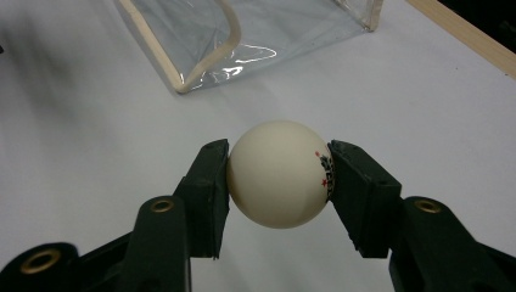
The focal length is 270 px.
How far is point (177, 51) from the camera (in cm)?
25.7
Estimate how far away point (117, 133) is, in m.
0.20
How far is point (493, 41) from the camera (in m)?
0.37
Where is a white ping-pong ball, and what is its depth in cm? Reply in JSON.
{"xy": [280, 167], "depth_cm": 7.0}
